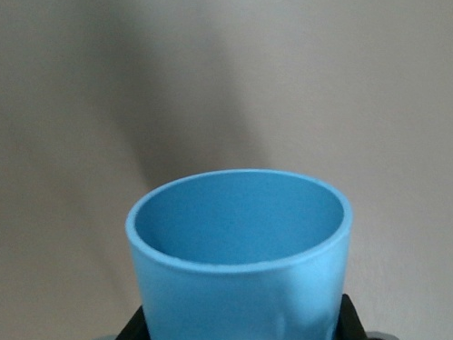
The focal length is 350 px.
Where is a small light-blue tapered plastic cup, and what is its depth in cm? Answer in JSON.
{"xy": [240, 250], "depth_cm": 17.9}
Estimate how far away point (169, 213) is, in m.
0.15
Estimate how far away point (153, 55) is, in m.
0.26
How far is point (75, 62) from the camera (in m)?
0.26
